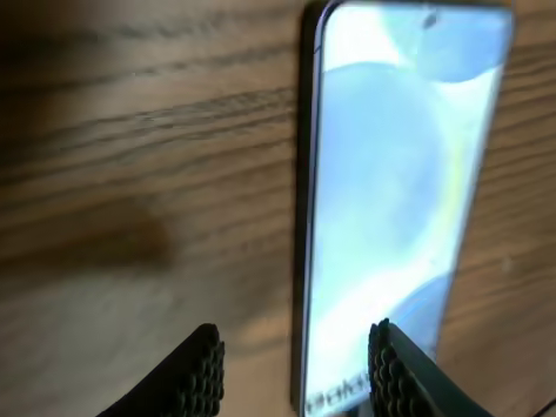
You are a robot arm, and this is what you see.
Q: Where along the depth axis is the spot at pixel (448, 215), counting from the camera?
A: ~14.6 cm
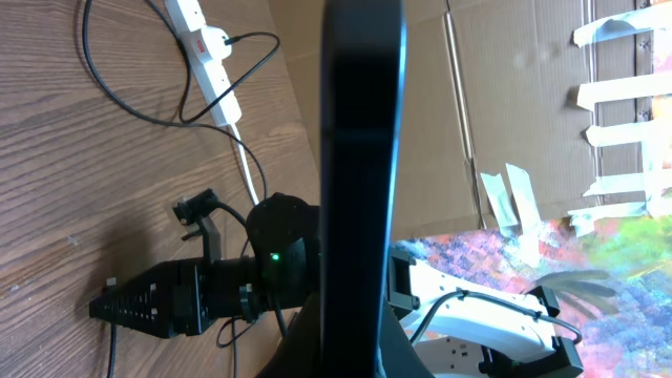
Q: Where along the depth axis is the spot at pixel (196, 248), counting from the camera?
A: ~48.0 cm
